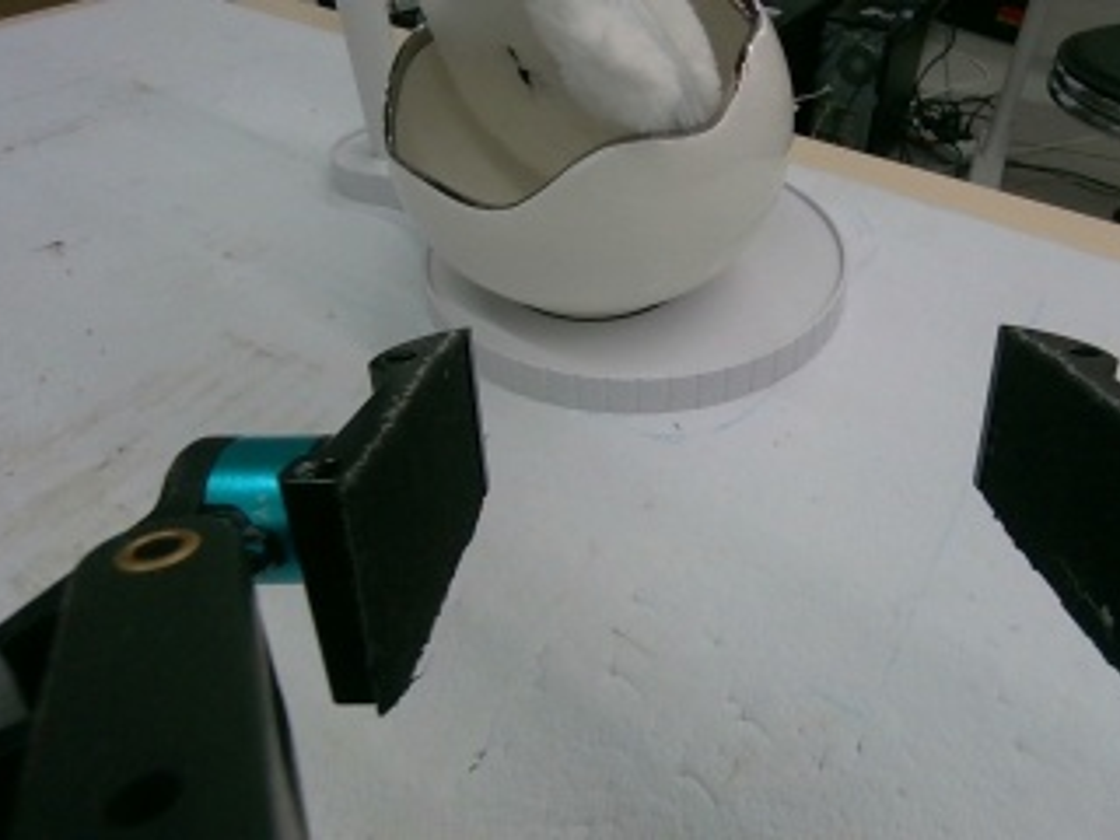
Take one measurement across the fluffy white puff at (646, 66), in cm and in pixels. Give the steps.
Real size ≈ 4.1 cm
Opposite edges: (558, 66), (715, 66)
Size in pixels = 715 − 558 = 157 px
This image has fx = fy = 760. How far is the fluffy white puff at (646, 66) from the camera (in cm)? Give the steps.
Depth = focal length × real size / size in pixels = 760 × 4.1 / 157 = 19.8 cm
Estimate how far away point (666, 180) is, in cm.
20.7
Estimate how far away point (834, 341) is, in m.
0.29
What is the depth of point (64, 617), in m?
0.06
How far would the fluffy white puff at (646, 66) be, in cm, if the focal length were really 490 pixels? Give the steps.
Depth = focal length × real size / size in pixels = 490 × 4.1 / 157 = 12.8 cm
